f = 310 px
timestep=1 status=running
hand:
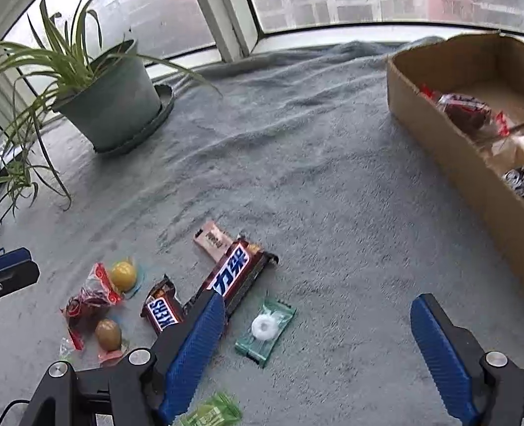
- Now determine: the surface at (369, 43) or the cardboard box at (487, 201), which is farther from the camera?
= surface at (369, 43)
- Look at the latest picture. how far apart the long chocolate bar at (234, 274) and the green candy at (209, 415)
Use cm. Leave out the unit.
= 10.2
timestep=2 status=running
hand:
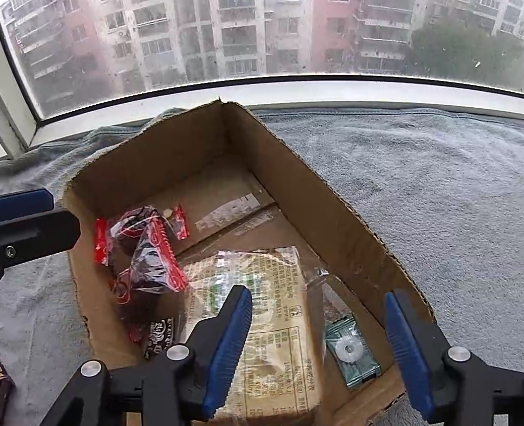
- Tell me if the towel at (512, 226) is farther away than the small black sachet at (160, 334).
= yes
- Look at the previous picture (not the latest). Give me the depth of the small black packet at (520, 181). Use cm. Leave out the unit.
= 15.3
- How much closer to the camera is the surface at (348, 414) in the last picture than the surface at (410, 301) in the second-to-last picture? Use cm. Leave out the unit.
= 3.3
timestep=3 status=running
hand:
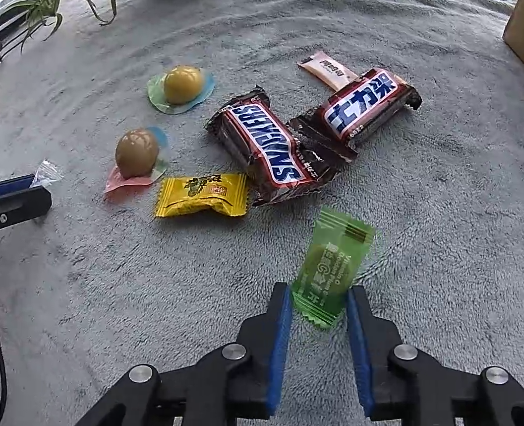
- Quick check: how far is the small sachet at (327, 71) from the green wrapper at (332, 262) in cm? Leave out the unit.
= 12.8
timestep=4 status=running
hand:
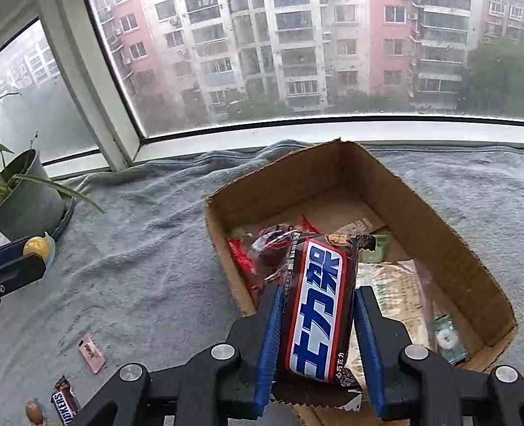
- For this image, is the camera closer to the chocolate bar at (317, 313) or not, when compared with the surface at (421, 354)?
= no
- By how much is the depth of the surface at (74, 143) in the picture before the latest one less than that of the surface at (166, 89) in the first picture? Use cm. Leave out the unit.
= 24.8
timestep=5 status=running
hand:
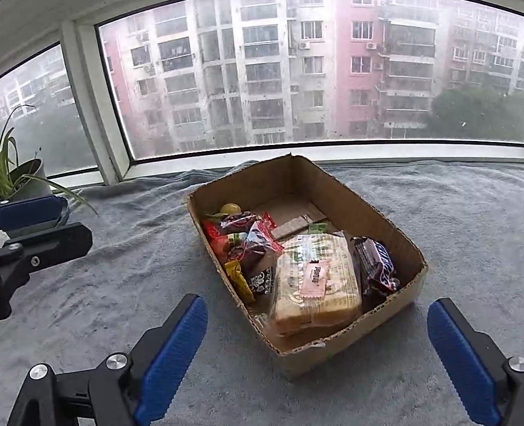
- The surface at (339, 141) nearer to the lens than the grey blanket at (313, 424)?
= no
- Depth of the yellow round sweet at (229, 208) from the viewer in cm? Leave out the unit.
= 39.9
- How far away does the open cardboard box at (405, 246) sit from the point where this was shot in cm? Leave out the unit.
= 27.6
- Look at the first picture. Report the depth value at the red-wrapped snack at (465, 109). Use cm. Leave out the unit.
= 19.6
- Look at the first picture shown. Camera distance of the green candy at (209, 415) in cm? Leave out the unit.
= 17.1
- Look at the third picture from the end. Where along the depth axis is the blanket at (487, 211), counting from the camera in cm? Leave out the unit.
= 12.5
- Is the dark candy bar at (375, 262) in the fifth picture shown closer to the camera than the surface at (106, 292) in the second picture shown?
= no
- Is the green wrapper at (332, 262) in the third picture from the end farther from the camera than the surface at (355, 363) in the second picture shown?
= no
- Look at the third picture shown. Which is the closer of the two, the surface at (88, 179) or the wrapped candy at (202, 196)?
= wrapped candy at (202, 196)
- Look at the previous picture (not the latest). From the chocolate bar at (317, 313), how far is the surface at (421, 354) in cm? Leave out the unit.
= 4.3
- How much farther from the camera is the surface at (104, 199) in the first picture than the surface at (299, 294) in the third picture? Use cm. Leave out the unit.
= 22.9
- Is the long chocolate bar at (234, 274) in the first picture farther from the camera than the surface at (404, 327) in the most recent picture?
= no
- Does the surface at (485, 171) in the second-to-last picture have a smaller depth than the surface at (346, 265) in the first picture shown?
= no
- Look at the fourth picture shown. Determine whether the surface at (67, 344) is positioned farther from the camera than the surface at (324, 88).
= no
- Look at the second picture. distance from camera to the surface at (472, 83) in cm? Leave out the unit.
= 32.6
